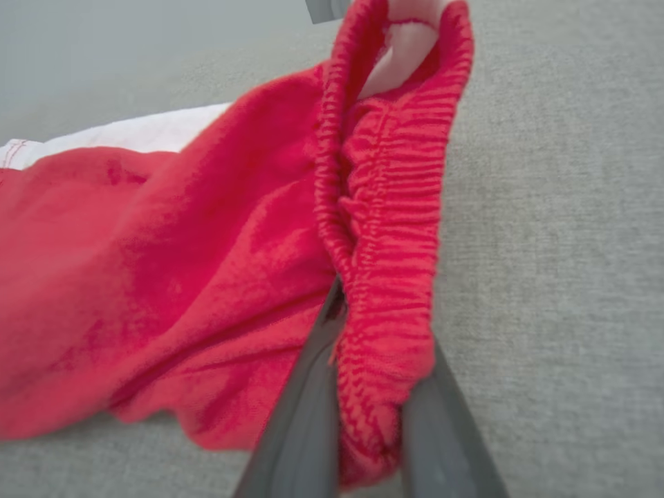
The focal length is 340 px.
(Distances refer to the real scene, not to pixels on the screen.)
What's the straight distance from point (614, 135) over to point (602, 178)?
2.4 cm
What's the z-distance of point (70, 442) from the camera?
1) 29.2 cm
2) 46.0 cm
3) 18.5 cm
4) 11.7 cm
4
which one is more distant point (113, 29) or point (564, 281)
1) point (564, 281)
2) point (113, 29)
2
